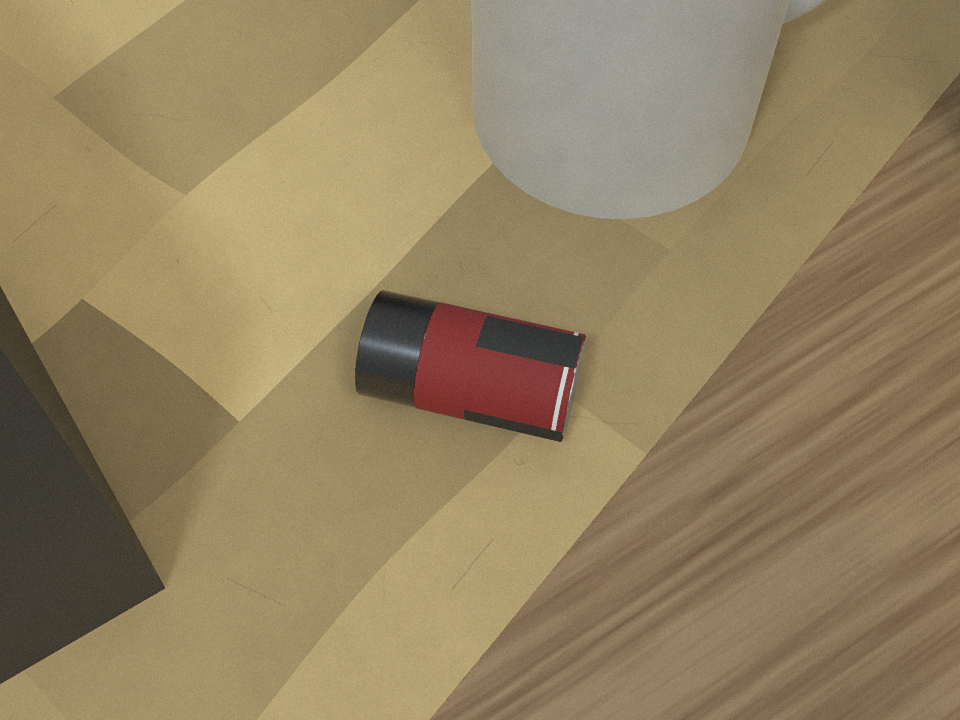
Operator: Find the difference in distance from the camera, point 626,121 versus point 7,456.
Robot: 3.5 inches
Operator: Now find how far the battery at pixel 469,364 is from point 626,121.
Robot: 2.8 inches
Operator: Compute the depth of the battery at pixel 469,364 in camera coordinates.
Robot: 10.9 inches
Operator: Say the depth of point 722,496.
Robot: 11.3 inches
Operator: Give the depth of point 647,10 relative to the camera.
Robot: 10.3 inches
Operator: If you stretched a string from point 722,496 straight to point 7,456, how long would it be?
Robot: 6.3 inches
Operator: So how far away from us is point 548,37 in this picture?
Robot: 10.9 inches
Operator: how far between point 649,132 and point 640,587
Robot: 4.3 inches
